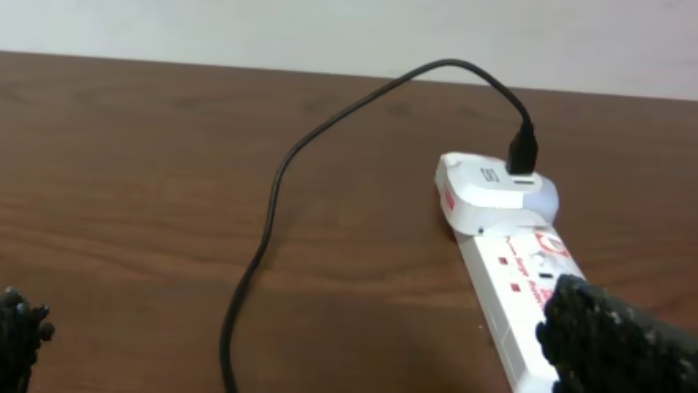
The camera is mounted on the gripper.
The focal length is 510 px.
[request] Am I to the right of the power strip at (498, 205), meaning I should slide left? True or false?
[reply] False
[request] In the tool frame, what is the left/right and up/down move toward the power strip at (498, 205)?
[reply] Right by 13.8 cm / down by 9.5 cm
